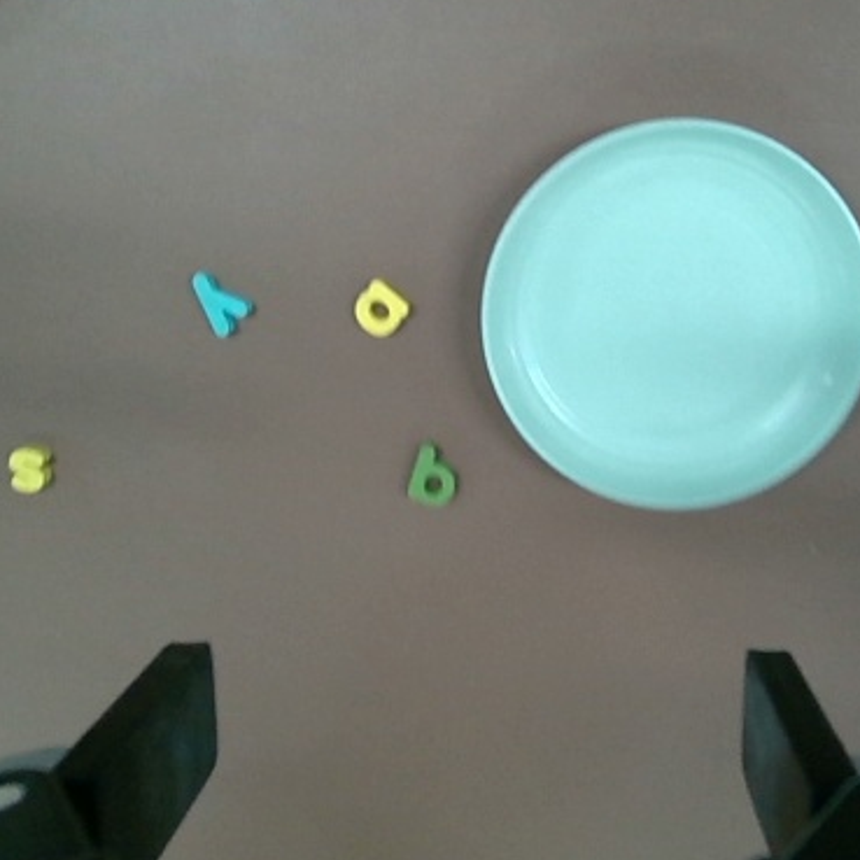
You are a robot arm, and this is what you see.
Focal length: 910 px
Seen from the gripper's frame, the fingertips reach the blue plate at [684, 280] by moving 8 centimeters right, 6 centimeters up and 31 centimeters forward.
